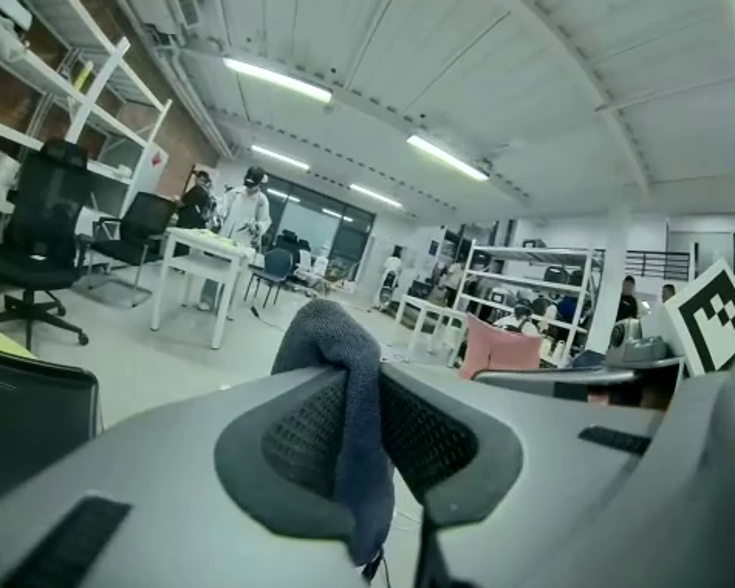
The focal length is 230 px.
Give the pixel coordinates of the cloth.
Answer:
(362,396)

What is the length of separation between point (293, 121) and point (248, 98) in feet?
2.805

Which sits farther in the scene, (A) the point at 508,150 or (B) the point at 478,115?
(A) the point at 508,150

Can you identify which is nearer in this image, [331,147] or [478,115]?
[478,115]

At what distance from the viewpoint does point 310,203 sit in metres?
4.859

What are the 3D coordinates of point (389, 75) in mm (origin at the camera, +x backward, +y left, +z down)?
(-1797, -245, -2267)

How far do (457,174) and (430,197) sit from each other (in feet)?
4.378

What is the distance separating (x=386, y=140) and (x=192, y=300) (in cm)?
350.7

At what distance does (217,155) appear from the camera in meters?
4.284

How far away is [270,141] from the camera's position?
3758 millimetres

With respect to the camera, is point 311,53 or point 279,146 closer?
point 311,53

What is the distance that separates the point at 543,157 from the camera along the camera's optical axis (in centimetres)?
226.7

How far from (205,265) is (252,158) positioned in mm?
4188

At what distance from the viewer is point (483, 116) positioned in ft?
6.597

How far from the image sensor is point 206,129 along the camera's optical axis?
3.271 m

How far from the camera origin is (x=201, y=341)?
1725mm

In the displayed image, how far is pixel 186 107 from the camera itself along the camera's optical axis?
251.3 centimetres

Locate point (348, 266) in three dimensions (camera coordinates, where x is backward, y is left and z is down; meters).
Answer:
(-5.086, 0.407, -0.587)
